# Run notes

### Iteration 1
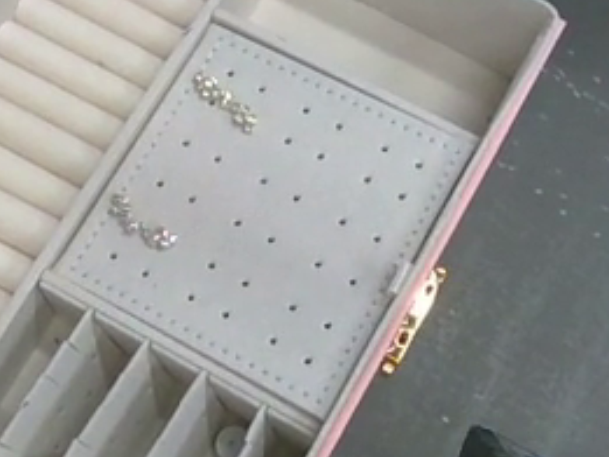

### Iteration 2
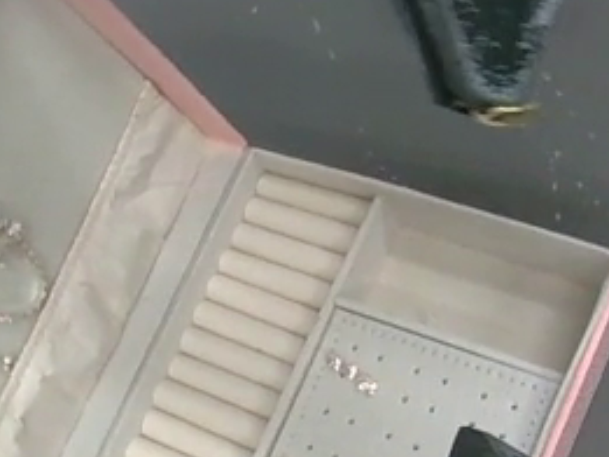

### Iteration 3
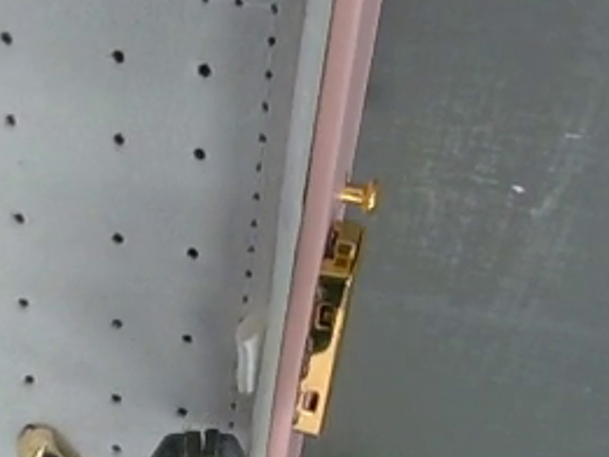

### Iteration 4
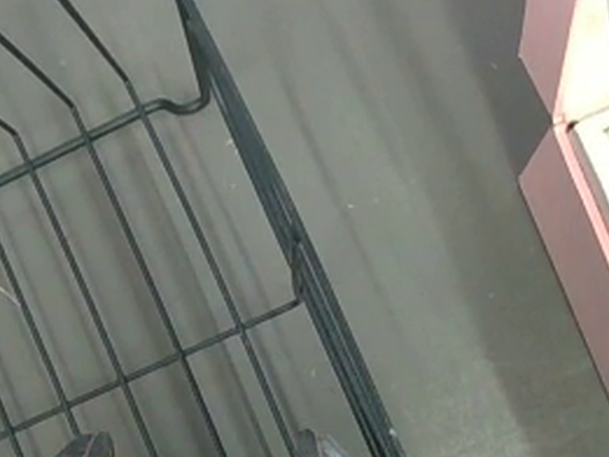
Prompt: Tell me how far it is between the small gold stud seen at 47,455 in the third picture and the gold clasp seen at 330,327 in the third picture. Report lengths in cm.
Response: 6.1

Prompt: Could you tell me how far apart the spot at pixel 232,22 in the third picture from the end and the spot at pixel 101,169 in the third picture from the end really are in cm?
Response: 20.8

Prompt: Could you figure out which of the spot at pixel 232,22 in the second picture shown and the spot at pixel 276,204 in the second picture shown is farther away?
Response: spot at pixel 232,22 in the second picture shown

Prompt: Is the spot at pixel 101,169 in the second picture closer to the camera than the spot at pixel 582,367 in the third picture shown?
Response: no

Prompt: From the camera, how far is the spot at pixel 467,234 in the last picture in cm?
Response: 38.0

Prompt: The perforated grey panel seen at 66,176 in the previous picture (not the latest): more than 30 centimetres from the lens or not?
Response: no

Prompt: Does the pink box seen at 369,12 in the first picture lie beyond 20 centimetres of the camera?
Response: yes

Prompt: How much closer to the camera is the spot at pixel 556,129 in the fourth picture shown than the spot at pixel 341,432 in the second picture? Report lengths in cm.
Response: 6.3

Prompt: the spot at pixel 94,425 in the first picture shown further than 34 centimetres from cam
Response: no

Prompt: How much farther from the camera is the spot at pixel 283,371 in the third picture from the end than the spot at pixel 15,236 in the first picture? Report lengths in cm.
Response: 10.7

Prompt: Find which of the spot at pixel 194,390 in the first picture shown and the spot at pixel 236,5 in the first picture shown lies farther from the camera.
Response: spot at pixel 236,5 in the first picture shown

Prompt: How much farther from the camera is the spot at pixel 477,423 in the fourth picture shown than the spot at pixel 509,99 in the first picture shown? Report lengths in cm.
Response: 5.6

